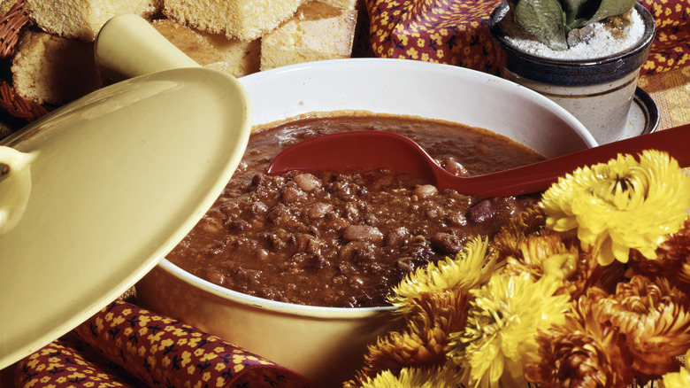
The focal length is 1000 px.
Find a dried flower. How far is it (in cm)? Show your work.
Position in the image: (420, 334)
Endpoints: (367, 375), (466, 297)
Span in pixels = √((466 − 367)² + (375 − 297)²) = 126 px
Physical span ≈ 4.2 cm
Depth = focal length × physical span ÷ span in pixels = 1000 × 4.2 ÷ 126 = 33.3 cm
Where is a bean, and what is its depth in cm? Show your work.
Position in the image: (363, 233)
Endpoints: (342, 232), (382, 235)
Span in pixels = √((382 − 342)² + (235 − 232)²) = 40 px
Physical span ≈ 1.8 cm
Depth = focal length × physical span ÷ span in pixels = 1000 × 1.8 ÷ 40 = 45.0 cm
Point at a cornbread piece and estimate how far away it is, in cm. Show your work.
Position in the image: (212, 48)
Endpoints: (153, 26), (258, 65)
Span in pixels = √((258 − 153)² + (65 − 26)²) = 112 px
Physical span ≈ 6.9 cm
Depth = focal length × physical span ÷ span in pixels = 1000 × 6.9 ÷ 112 = 61.6 cm
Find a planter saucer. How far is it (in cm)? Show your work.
Position in the image: (641, 115)
Endpoints: (635, 135), (647, 94)
Span in pixels = √((647 − 635)² + (135 − 94)²) = 43 px
Physical span ≈ 2.6 cm
Depth = focal length × physical span ÷ span in pixels = 1000 × 2.6 ÷ 43 = 60.5 cm
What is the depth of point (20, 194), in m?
0.38
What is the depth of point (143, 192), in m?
0.36
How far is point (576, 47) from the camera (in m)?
0.54
